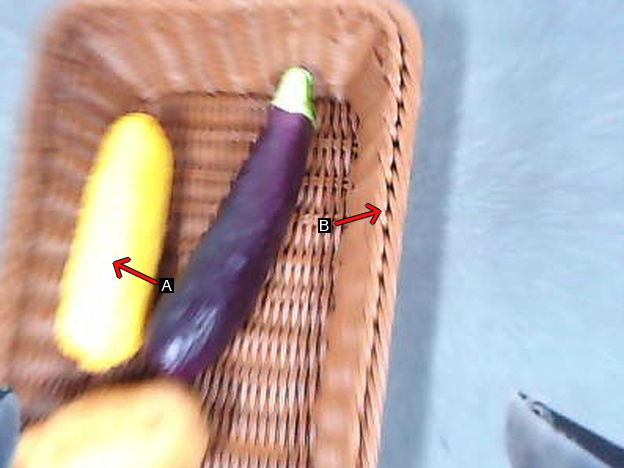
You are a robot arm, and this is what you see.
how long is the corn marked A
133 mm

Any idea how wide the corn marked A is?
44 mm

